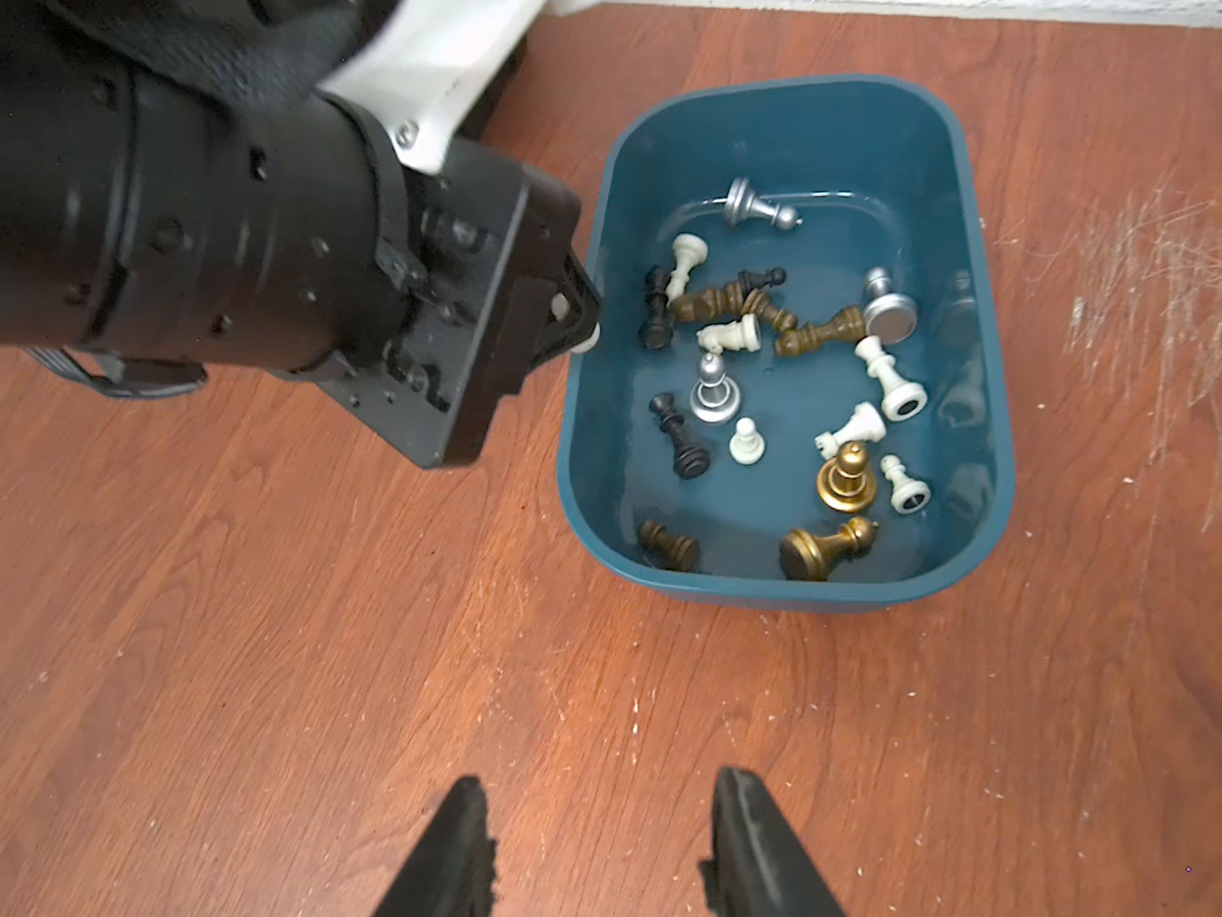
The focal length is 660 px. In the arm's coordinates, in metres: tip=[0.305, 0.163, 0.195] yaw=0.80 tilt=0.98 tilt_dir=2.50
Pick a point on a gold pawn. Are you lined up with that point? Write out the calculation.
Gold pawn: at (808, 552)
Spot straight below the gripper: (708, 826)
Gap right in the image ≈ 0.047 m
Gap up in the image ≈ 0.093 m
Image right, in the arm's axes = (cos(yaw), sin(yaw)) = (cos(0.80), sin(0.80)) = (0.697, 0.717)
Image up, in the arm's axes = (-sin(yaw), cos(yaw)) = (-0.717, 0.697)
Move = gap right · image right + gap up · image up = 0.047 · (0.697, 0.717) + 0.093 · (-0.717, 0.697) = (-0.034, 0.099) m
Target = tip + move = (0.305, 0.163) + (-0.034, 0.099) = (0.271, 0.262) m
Length of the move = √((-0.034)² + 0.099²) = 0.105 m
Lined up (within 0.02 m)? 0.105 ≥ 0.02, so no
